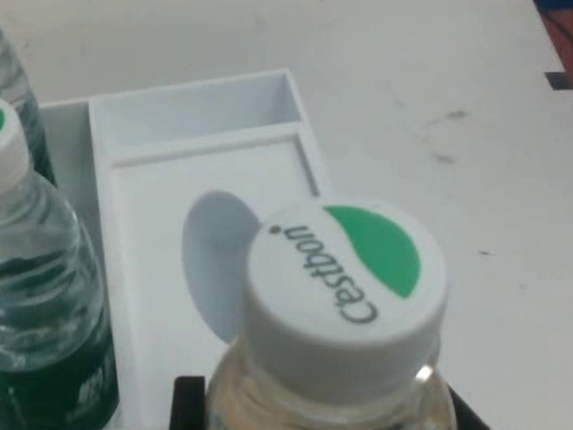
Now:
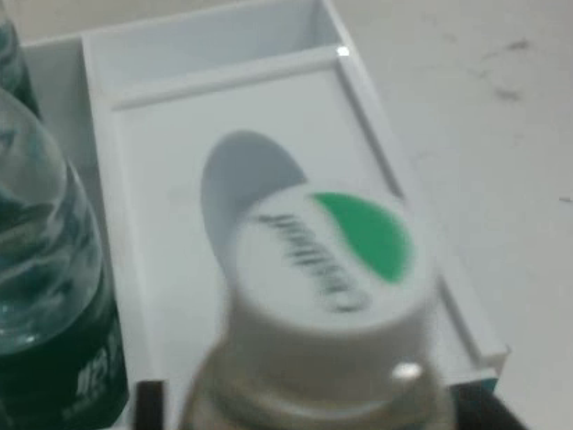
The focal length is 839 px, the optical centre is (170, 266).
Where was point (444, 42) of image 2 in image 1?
[394, 108]
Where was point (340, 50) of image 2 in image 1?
[299, 126]
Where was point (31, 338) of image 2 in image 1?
[49, 358]
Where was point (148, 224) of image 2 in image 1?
[139, 266]
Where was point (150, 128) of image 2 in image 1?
[143, 185]
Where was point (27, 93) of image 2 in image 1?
[44, 153]
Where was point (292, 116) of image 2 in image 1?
[259, 180]
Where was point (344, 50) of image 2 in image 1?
[302, 127]
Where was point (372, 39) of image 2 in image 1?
[333, 102]
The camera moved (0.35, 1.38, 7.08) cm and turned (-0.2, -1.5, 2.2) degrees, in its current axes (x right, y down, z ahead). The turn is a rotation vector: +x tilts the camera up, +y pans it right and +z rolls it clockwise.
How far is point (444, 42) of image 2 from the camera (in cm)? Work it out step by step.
In image 1: (394, 108)
Lens distortion: small
Without the rotation = (394, 108) rotated by (0.2, 1.5, -2.2) degrees = (411, 95)
Parallax in y = 95 - 42 = 53 px
Pixels from centre = 95 - 266 = -171 px
Depth = (focal length * move down - pixels from centre * move ahead) / parallax = (839 * 1.38 - (-171) * 7.08) / 53 = (1157.82 - (-1210.68)) / 53 = 2368.5 / 53 = 44.7 cm
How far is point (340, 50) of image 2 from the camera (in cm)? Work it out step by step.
In image 1: (299, 126)
Lens distortion: small
Without the rotation = (299, 126) rotated by (0.2, 1.5, -2.2) degrees = (316, 117)
Parallax in y = 117 - 50 = 67 px
Pixels from centre = 117 - 266 = -149 px
Depth = (focal length * move down - pixels from centre * move ahead) / parallax = (839 * 1.38 - (-149) * 7.08) / 67 = (1157.82 - (-1054.92)) / 67 = 2212.74 / 67 = 33.0 cm
